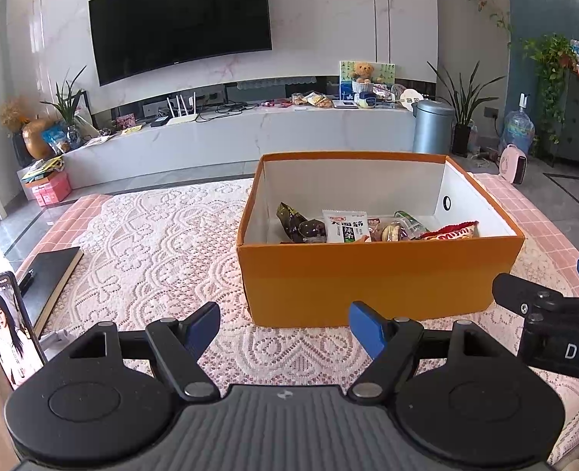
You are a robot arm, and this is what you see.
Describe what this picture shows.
A black gripper reaches toward an open orange box with a white inside, holding several snack packets, on a patterned tablecloth in a room with a television and plants.
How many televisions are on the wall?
There is one television on the wall.
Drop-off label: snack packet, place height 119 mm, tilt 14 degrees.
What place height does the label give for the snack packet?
The label gives a place height of 119 mm.
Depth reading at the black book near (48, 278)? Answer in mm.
About 352 mm
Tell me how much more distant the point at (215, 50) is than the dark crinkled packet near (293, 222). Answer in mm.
About 1063 mm
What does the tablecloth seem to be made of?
Patterned fabric
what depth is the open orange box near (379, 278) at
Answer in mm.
About 251 mm
